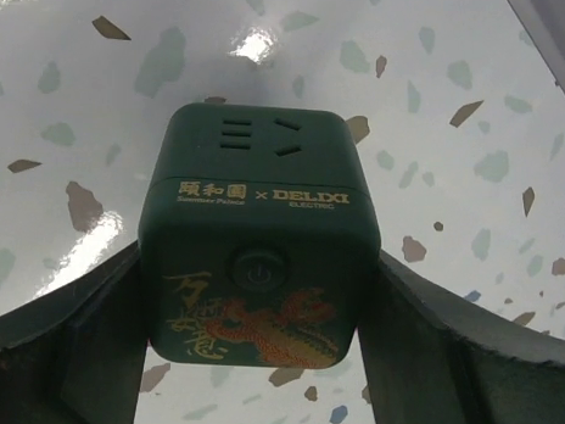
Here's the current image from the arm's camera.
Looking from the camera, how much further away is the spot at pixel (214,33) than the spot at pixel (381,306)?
0.053 metres
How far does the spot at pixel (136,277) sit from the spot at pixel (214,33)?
0.095 metres
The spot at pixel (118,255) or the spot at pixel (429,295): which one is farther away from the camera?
the spot at pixel (118,255)
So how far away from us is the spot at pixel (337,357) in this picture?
0.133 metres
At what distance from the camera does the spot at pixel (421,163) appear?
0.231 metres
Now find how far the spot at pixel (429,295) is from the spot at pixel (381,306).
0.016 metres
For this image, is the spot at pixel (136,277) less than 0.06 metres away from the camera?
no
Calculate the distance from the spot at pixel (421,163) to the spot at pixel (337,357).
0.127 metres
